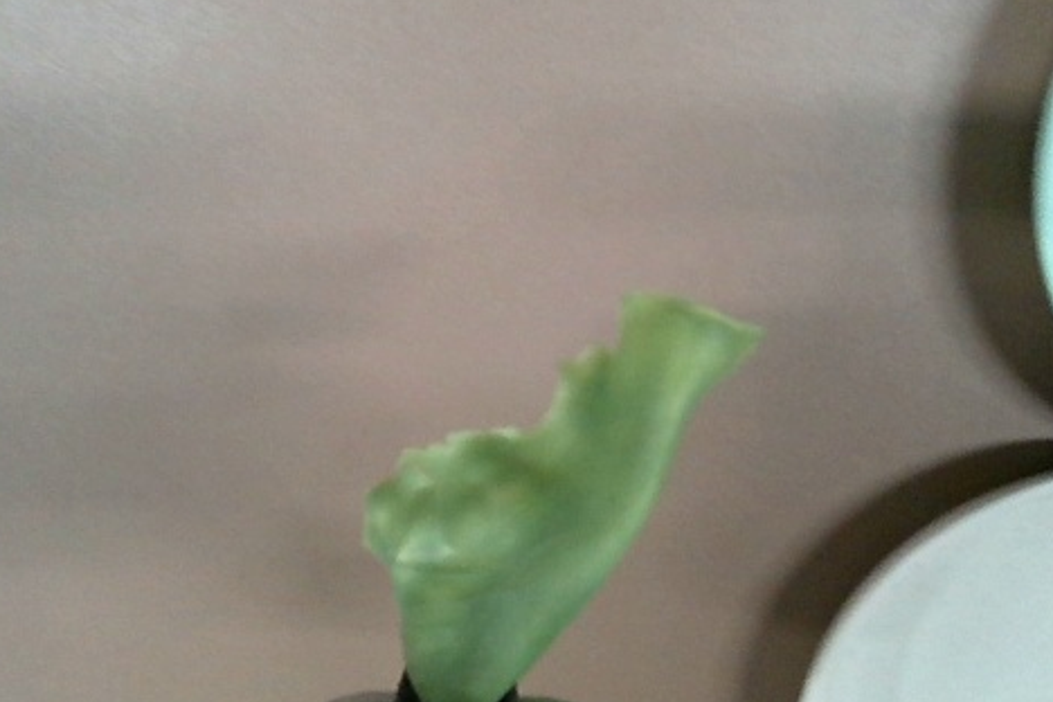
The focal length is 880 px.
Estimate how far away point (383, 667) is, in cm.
30.5
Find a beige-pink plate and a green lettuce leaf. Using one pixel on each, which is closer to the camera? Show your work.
Beige-pink plate: at (1033, 687), depth ≈ 30.1 cm
Green lettuce leaf: at (538, 518), depth ≈ 12.1 cm
Compare the depths: 12.1 < 30.1
Closer to the camera: green lettuce leaf
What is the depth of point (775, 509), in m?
0.286
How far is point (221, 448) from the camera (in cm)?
27.8
